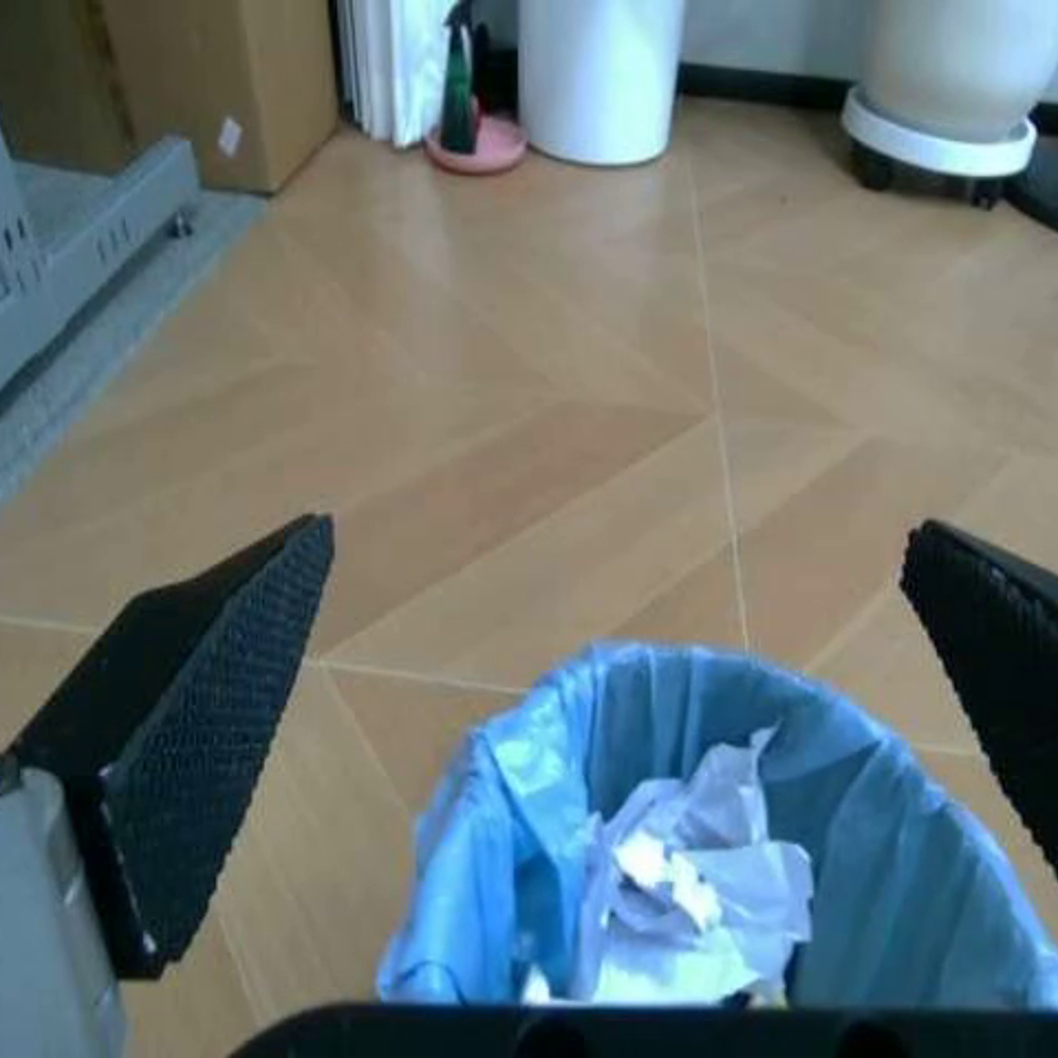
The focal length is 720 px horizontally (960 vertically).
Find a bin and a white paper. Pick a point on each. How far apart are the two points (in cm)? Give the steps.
Bin: at (598, 60), depth ≈ 142.6 cm
White paper: at (695, 909), depth ≈ 30.4 cm
Offset across the image ≈ 83.1 cm
Depth offset = 142.6 - 30.4 = 112.2 cm
Straight-line distance = √(offset across the image² + depth offset²) = √(83.1² + 112.2²) = 139.6 cm
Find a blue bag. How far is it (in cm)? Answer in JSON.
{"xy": [922, 913], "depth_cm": 30.9}
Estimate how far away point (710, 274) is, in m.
1.23
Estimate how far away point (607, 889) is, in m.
0.31
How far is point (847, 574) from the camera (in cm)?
79.3
